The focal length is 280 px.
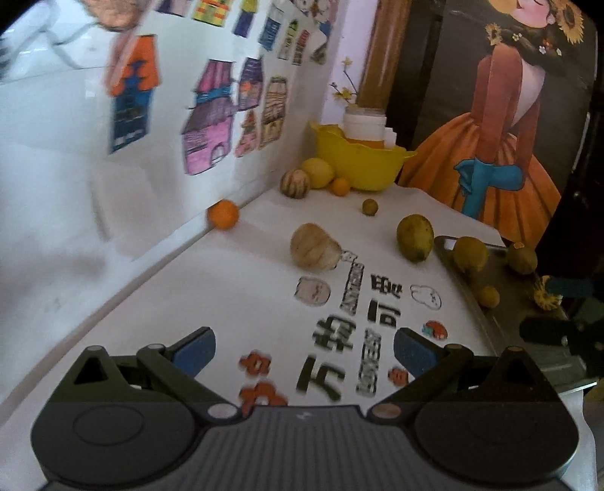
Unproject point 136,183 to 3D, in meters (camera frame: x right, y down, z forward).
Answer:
(-0.121, -0.057, 0.171)

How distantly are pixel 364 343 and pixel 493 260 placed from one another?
1.106 feet

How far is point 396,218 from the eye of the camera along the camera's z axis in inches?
18.21

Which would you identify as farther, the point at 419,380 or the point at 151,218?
the point at 151,218

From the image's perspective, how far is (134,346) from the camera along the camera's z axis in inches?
6.43

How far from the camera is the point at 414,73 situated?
650 mm

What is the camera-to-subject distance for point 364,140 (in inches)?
18.95

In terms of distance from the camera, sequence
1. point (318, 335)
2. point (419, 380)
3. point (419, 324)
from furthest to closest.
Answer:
1. point (419, 324)
2. point (318, 335)
3. point (419, 380)

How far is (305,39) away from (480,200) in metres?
0.745

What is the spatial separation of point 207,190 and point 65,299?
7.01 inches

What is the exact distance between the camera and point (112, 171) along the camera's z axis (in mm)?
147

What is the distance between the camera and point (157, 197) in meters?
0.198

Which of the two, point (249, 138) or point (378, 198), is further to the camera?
point (378, 198)

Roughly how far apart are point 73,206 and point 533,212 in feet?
3.675

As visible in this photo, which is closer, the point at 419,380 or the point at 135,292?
the point at 419,380

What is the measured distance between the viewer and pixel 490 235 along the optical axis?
0.520 meters

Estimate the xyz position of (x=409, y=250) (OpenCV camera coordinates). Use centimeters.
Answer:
(13.5, -1.4, 34.3)

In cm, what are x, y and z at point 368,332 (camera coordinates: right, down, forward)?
(5.6, 6.1, 23.1)

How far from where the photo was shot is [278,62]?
0.962ft

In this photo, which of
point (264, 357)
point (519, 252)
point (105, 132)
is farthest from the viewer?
point (519, 252)

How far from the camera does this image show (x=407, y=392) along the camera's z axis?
0.066m

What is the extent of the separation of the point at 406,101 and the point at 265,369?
2.741 ft

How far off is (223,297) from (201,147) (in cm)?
13.9
